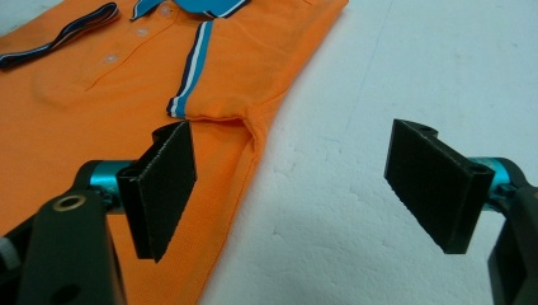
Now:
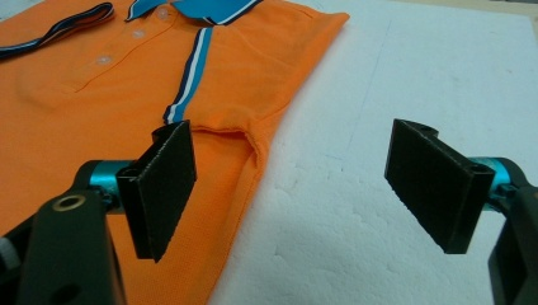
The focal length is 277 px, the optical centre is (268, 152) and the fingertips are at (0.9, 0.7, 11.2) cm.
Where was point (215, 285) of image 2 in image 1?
[216, 262]
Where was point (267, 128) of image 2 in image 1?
[264, 114]
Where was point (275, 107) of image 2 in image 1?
[273, 93]
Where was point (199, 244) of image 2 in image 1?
[201, 225]
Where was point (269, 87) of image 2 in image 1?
[267, 74]
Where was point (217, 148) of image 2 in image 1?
[218, 135]
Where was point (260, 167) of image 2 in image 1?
[258, 151]
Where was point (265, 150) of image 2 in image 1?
[263, 135]
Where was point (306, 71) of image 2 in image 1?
[304, 57]
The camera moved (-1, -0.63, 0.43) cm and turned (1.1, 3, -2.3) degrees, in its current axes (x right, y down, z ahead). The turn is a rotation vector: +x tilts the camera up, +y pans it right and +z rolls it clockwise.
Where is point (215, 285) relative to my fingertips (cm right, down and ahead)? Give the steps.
Match in image 1: (216, 262)
Lens distortion: small
With the camera's turn undone = (216, 262) rotated by (-1.1, -3, 2.3) degrees = (196, 267)
Shift in x = 196 - 215 = -19 px
Pixels from centre = 196 - 268 = -72 px
Depth = (focal length * move right - pixels from centre * move ahead) / shift = (277 * (-1) - (-72) * 0.43) / (-19) = (-277 - (-30.96)) / (-19) = -246.04 / (-19) = 12.9 cm
Right of the camera = (x - centre x) * depth / focal length = (215 - 268) * 12.9 / 277 = -2.5 cm
Down from the camera = (y - centre y) * depth / focal length = (285 - 152) * 12.9 / 277 = 6.2 cm
From the fingertips = (right, down, depth) - fingertips = (-2.5, 6.2, 12.9) - (0.9, 0.7, 11.2) = (-3.4, 5.5, 1.7) cm
Between the fingers? no
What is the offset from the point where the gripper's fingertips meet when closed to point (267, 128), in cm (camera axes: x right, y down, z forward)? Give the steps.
Match in image 1: (264, 114)
Lens distortion: small
With the camera's turn undone = (264, 114) rotated by (-1.1, -3, 2.3) degrees = (251, 119)
Shift in x = 251 - 267 = -16 px
Pixels from centre = 251 - 268 = -17 px
Depth = (focal length * move right - pixels from centre * move ahead) / shift = (277 * (-1) - (-17) * 0.43) / (-16) = (-277 - (-7.31)) / (-16) = -269.69 / (-16) = 16.9 cm
Right of the camera = (x - centre x) * depth / focal length = (267 - 268) * 16.9 / 277 = -0.1 cm
Down from the camera = (y - centre y) * depth / focal length = (128 - 152) * 16.9 / 277 = -1.5 cm
From the fingertips = (right, down, depth) - fingertips = (-0.1, -1.5, 16.9) - (0.9, 0.7, 11.2) = (-1.0, -2.2, 5.7) cm
Between the fingers? no
